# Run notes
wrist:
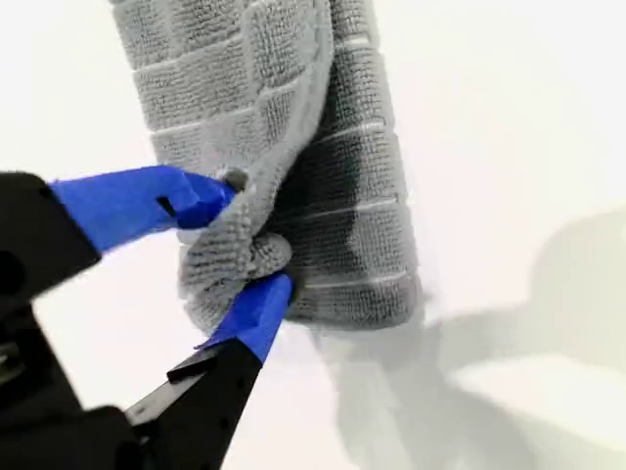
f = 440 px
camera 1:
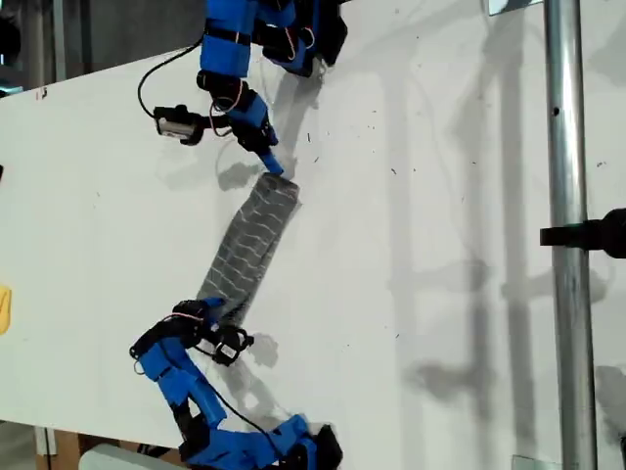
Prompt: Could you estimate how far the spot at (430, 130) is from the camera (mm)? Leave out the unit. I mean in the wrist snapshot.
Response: 159

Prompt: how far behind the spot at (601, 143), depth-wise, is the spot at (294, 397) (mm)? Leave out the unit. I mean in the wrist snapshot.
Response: 74

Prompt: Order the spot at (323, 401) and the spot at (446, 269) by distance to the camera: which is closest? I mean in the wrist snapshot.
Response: spot at (446, 269)

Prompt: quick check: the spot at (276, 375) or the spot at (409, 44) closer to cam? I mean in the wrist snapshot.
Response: spot at (409, 44)

